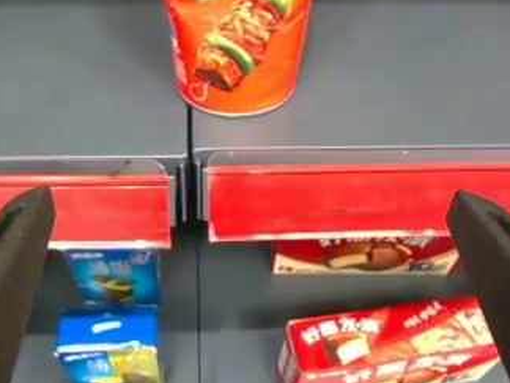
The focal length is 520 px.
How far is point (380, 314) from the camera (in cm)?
51.4
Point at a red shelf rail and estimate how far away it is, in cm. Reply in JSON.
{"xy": [394, 199], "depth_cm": 27.0}
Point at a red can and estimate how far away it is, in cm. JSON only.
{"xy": [236, 16], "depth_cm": 24.6}
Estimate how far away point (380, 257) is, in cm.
63.7
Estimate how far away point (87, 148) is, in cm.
27.2
